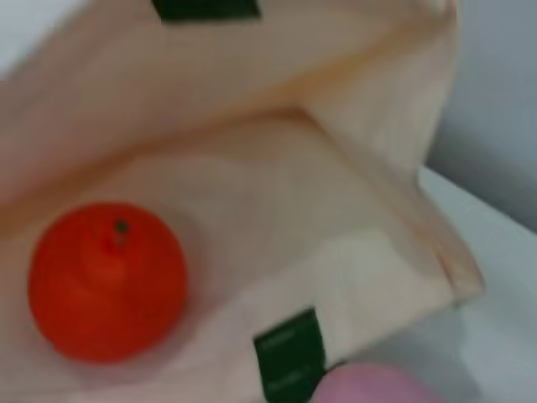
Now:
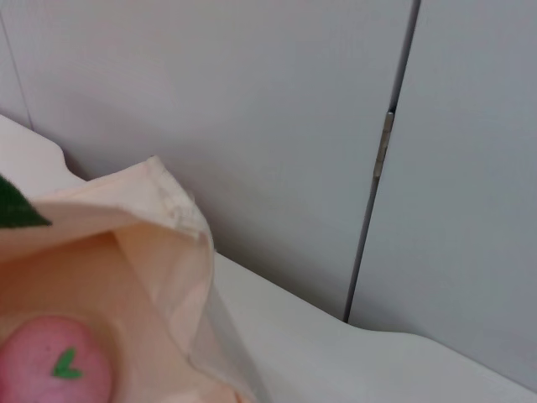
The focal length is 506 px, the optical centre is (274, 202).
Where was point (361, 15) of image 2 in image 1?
out of view
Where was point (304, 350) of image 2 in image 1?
[496, 260]
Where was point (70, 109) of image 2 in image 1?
out of view
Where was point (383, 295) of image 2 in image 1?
out of view
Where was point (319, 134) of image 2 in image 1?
out of view
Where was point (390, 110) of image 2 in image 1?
out of view
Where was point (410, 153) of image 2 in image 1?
out of view
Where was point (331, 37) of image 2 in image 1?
out of view
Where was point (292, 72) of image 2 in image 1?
out of view
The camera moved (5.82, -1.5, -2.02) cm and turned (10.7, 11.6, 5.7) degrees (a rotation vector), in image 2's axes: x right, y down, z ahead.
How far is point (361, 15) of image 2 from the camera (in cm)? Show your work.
Same point in image 1: out of view, so can't triangulate
Depth ≈ 28.9 cm
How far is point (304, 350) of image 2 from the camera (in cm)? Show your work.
Same point in image 1: (496, 260)
Lens distortion: small
With the camera's turn undone = (496, 260) rotated by (-10.7, -11.6, -5.7) degrees = (397, 335)
Disparity in x = 397 - 304 = 93 px
Pixels from centre = 397 - 274 = 123 px
Depth = (focal length × move right - pixels from centre × move ahead) / disparity = (506 × 5.82 - 123 × (-2.02)) / 93 = (2944.92 - (-248.46)) / 93 = 3193.38 / 93 = 34.3 cm
